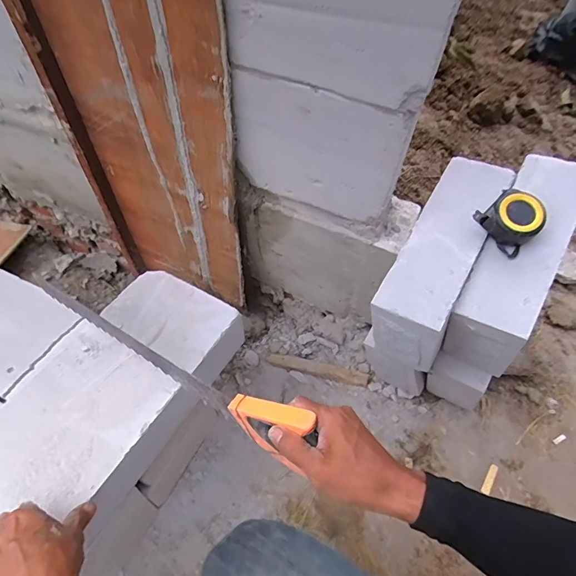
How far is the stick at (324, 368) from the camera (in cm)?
91.2
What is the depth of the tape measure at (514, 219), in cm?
56.7
